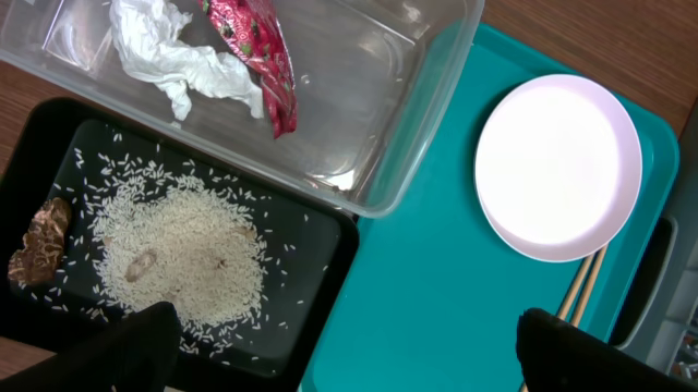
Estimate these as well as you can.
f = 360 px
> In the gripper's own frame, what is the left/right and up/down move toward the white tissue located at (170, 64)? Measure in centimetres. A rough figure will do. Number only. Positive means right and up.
(-14, 4)
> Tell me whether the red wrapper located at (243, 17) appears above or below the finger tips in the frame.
above
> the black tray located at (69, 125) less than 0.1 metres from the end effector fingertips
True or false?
false
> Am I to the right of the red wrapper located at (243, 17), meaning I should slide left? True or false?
true
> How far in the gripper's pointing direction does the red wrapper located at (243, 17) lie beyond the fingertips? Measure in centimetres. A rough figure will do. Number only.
24
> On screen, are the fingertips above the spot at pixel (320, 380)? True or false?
true
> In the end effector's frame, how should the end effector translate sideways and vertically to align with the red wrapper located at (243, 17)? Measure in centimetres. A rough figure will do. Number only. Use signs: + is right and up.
(-9, 8)
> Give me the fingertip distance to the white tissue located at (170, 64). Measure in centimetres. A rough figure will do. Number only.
26
